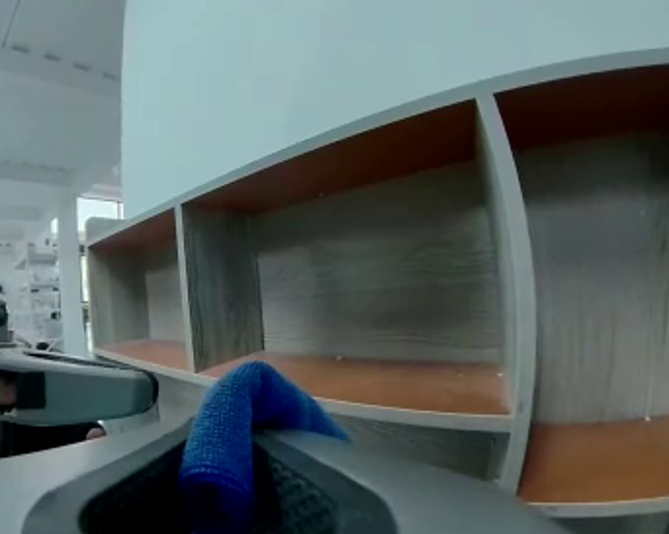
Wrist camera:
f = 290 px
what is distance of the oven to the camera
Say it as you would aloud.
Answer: Not in the image
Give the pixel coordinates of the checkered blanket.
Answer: Not found
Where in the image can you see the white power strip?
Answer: Not found
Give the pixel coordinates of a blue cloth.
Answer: [231, 456]
